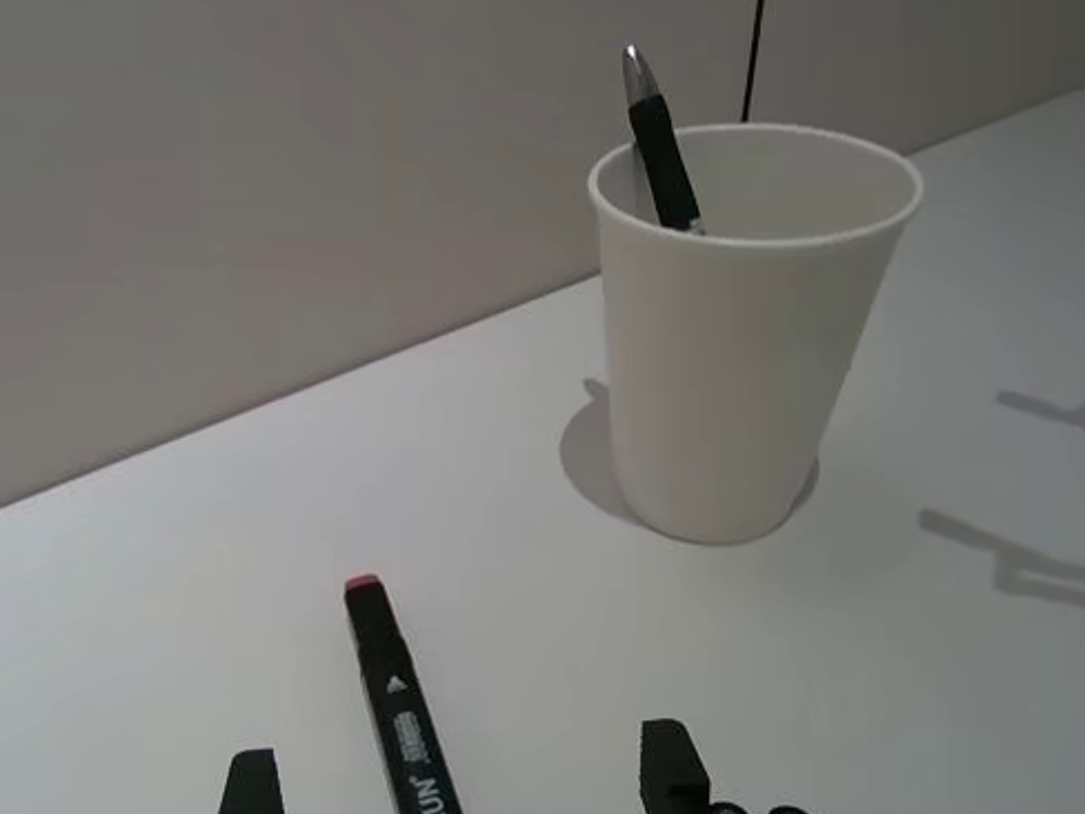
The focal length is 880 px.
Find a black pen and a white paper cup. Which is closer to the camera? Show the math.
Black pen: pixel (677, 207), depth ~ 25.5 cm
White paper cup: pixel (737, 321), depth ~ 22.8 cm
Comparison: 22.8 < 25.5
Closer: white paper cup
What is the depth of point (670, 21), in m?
0.390
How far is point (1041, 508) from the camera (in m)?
0.298
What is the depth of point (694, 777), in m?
0.160
